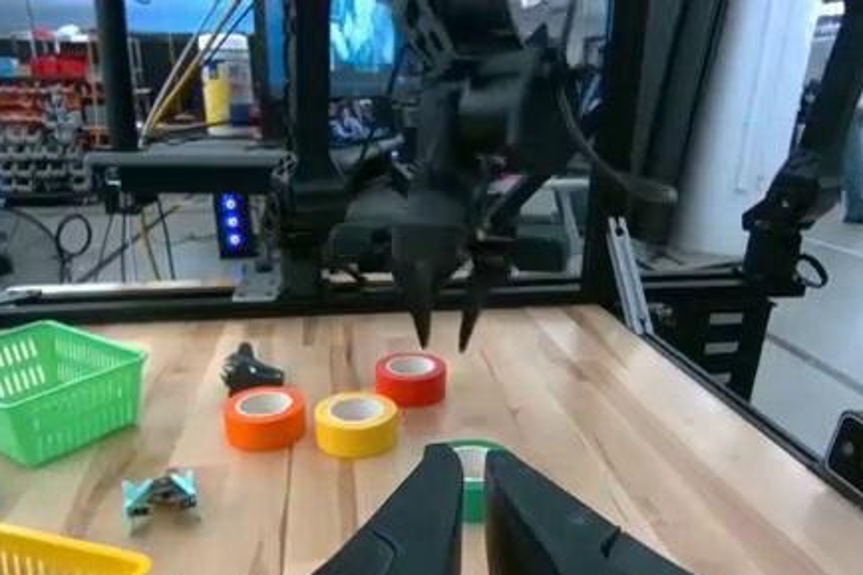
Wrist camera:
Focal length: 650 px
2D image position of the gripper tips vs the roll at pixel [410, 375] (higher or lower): Lower
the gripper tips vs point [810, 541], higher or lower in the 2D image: Higher
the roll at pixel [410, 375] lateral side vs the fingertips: Left
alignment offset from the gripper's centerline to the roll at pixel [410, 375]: Left 0.5 in, down 5.4 in
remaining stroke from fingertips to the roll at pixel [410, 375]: 16.0 in
